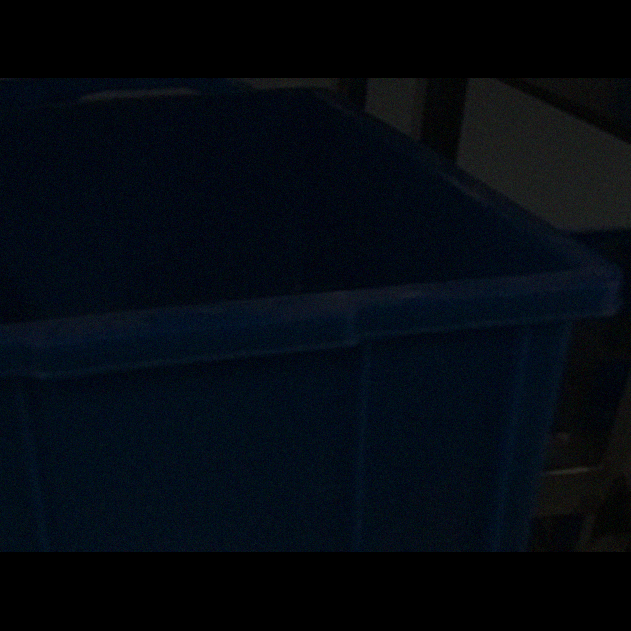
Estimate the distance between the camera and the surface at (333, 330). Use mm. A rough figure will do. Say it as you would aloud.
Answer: three hundred seventy-seven millimetres
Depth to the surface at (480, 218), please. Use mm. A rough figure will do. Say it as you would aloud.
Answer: five hundred eight millimetres
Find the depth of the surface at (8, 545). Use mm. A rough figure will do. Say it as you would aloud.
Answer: three hundred ninety-one millimetres
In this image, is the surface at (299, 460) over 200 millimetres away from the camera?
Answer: yes
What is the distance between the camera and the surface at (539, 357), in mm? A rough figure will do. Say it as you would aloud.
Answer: four hundred twenty-three millimetres
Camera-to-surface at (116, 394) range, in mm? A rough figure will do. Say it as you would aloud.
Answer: three hundred seventy-five millimetres
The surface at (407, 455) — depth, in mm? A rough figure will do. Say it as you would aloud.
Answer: four hundred twenty-four millimetres
